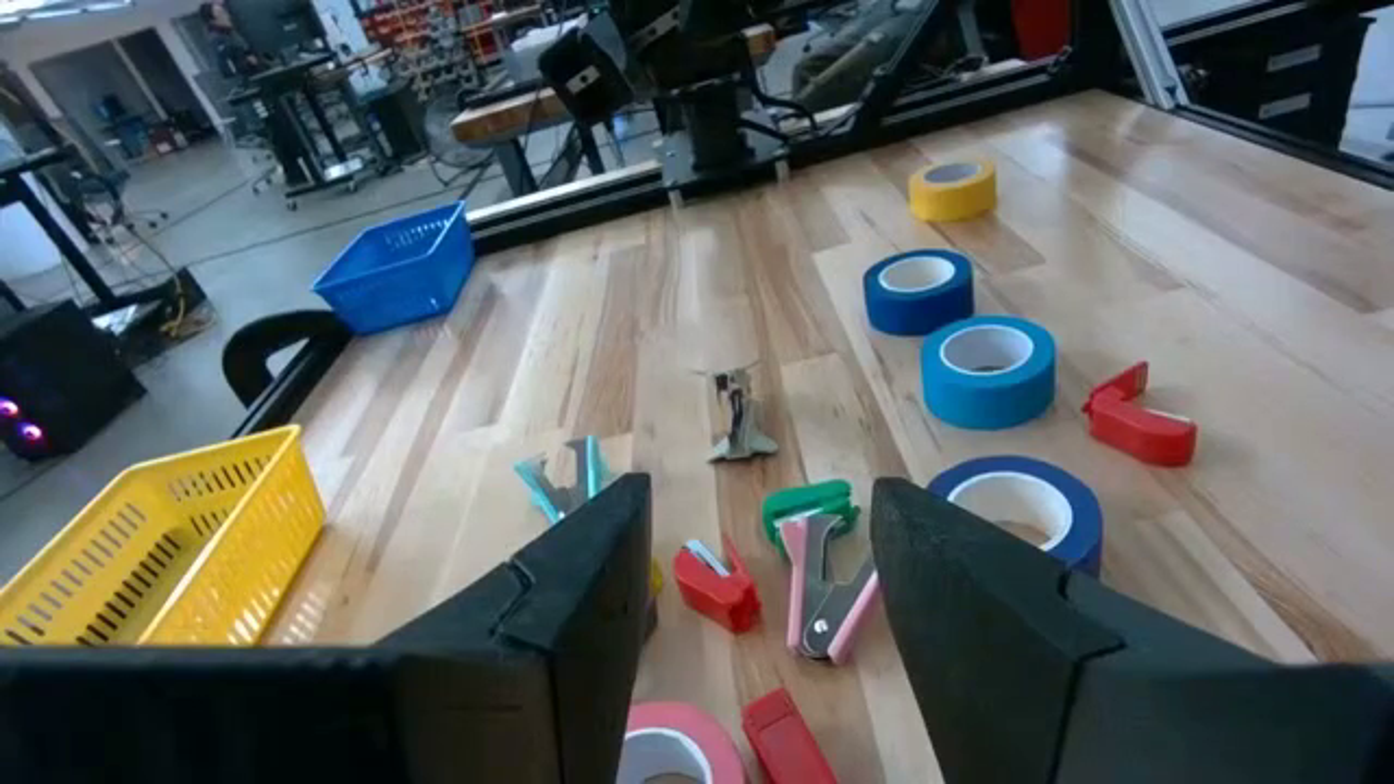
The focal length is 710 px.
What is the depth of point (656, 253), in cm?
61.4
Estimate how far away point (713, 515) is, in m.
0.33
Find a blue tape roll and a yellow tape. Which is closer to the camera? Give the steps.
Blue tape roll: pixel (1009, 488), depth ≈ 26.7 cm
Yellow tape: pixel (950, 186), depth ≈ 50.7 cm
Depths: 26.7 < 50.7
Closer to the camera: blue tape roll
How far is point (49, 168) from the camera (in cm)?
346.3
